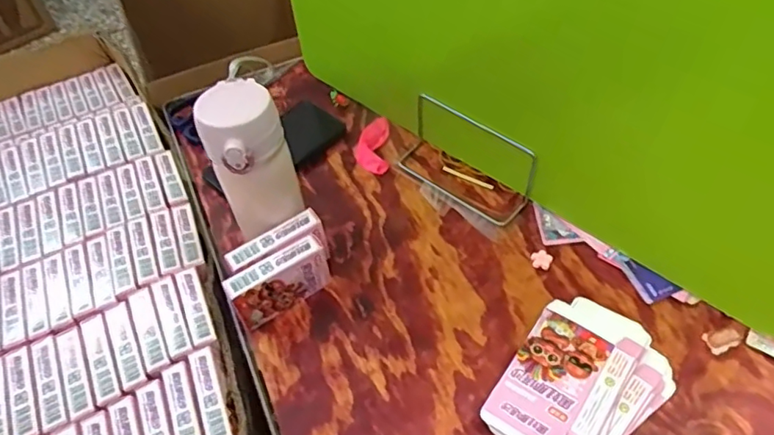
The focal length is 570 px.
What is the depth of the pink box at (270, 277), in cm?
53.1
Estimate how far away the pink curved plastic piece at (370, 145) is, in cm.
66.9
